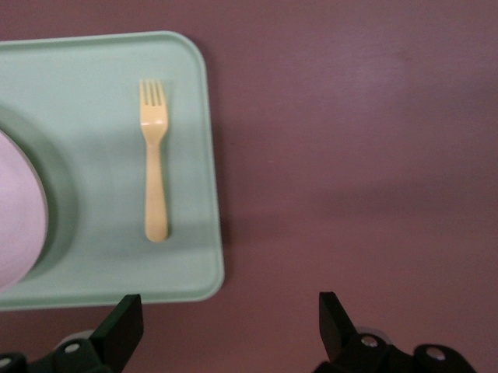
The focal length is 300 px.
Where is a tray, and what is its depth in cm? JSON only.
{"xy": [101, 264], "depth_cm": 31.8}
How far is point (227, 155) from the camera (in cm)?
28.8
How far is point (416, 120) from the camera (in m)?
0.28
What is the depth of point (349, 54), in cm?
26.4
